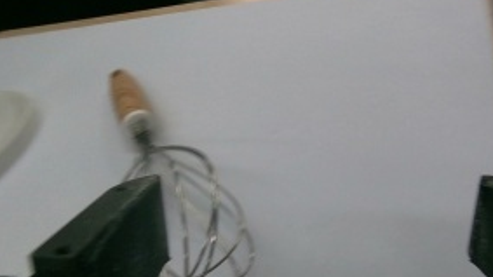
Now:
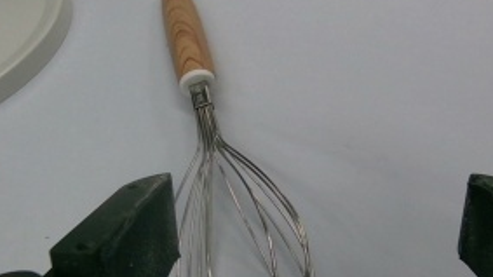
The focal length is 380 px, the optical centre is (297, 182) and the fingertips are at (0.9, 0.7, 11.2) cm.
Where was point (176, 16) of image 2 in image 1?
[118, 86]
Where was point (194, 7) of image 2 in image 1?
[133, 80]
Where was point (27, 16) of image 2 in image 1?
[0, 130]
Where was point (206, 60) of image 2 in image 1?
[144, 106]
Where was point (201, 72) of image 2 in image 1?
[139, 112]
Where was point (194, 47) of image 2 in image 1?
[132, 100]
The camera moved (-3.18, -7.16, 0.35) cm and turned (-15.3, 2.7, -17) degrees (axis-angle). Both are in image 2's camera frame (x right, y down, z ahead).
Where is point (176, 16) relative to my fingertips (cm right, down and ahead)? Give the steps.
Same point in image 1: (118, 86)
Lens distortion: small
With the camera's turn undone = (118, 86) rotated by (15.3, -2.7, 17) degrees = (128, -98)
Disparity in y = -98 - 16 = -114 px
Pixels from centre = -98 - 182 = -280 px
Depth = (focal length * move down - pixels from centre * move ahead) / disparity = (380 * (-7.16) - (-280) * 0.35) / (-114) = (-2720.8 - (-98)) / (-114) = -2622.8 / (-114) = 23.0 cm
Right of the camera = (x - centre x) * depth / focal length = (176 - 297) * 23.0 / 380 = -7.3 cm
Down from the camera = (y - centre y) * depth / focal length = (16 - 182) * 23.0 / 380 = -10.0 cm
Offset = (right, down, depth) - fingertips = (-7.3, -10.0, 23.0) - (0.9, 0.7, 11.2) = (-8.2, -10.7, 11.8) cm
Between the fingers? no
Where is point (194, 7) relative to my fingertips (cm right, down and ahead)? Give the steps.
Same point in image 1: (133, 80)
Lens distortion: small
With the camera's turn undone = (133, 80) rotated by (15.3, -2.7, 17) degrees = (147, -99)
Disparity in y = -99 - 7 = -106 px
Pixels from centre = -99 - 182 = -281 px
Depth = (focal length * move down - pixels from centre * move ahead) / disparity = (380 * (-7.16) - (-281) * 0.35) / (-106) = (-2720.8 - (-98.35)) / (-106) = -2622.45 / (-106) = 24.7 cm
Right of the camera = (x - centre x) * depth / focal length = (194 - 297) * 24.7 / 380 = -6.7 cm
Down from the camera = (y - centre y) * depth / focal length = (7 - 182) * 24.7 / 380 = -11.4 cm
Offset = (right, down, depth) - fingertips = (-6.7, -11.4, 24.7) - (0.9, 0.7, 11.2) = (-7.6, -12.1, 13.5) cm
Between the fingers? no
